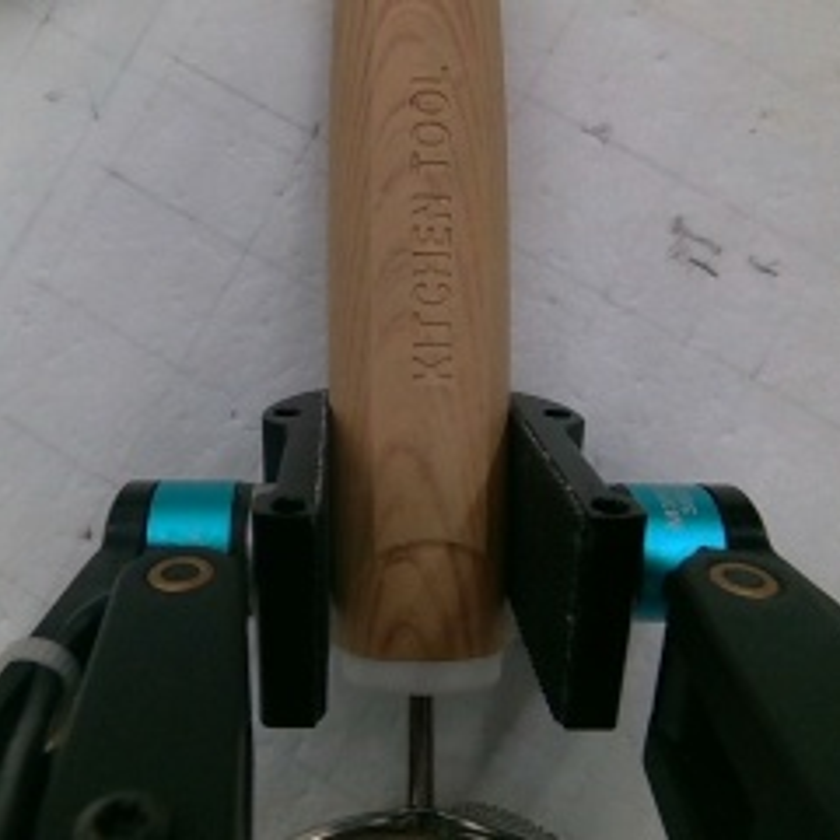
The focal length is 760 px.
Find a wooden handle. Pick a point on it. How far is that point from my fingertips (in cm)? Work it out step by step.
Where the fingertips would meet: pixel (408, 470), depth ≈ 11.4 cm
Wooden handle: pixel (418, 236), depth ≈ 8.1 cm
Ahead = object depth - fingertip depth = 8.1 - 11.4 = -3.3 cm
Right of the fingertips ≈ -0.2 cm
Down from the fingertips ≈ -2.7 cm
Total distance = √(ahead² + right² + down²) = √((-3.3)² + (-0.2)² + (-2.7)²) = 4.3 cm
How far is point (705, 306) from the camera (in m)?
0.106
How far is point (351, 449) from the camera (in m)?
0.083
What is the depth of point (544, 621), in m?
0.076
